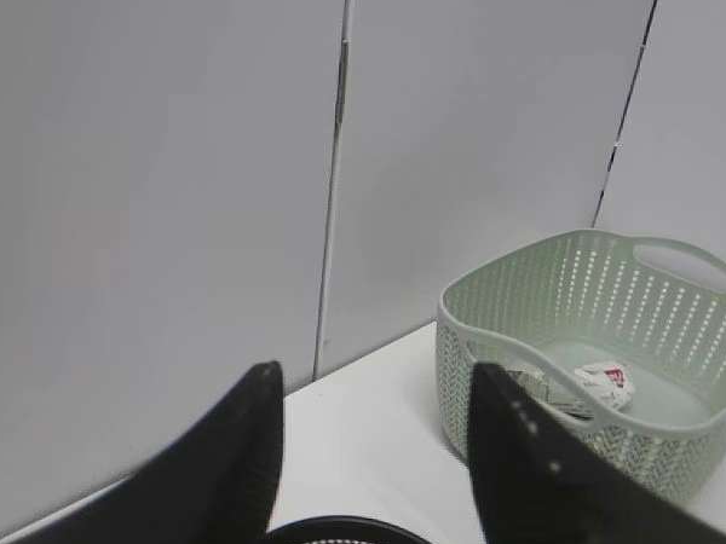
**Question:** how much further is pixel (334, 216) than pixel (33, 467) from the cam
A. 322mm
B. 77mm
C. 158mm
**Answer:** B

**Question:** Estimate depth: pixel (132, 196).
A. 149mm
B. 267mm
C. 478mm
**Answer:** B

**Question:** From where this photo was taken, how far away is pixel (351, 353)?
A. 442mm
B. 2795mm
C. 1512mm
D. 818mm
**Answer:** A

**Question:** Where along the depth axis is pixel (0, 508), counting from the camera?
A. 287mm
B. 490mm
**Answer:** A

**Question:** What is the distance between pixel (351, 353) and pixel (33, 467), measured point to point?
A. 215mm
B. 438mm
**Answer:** A

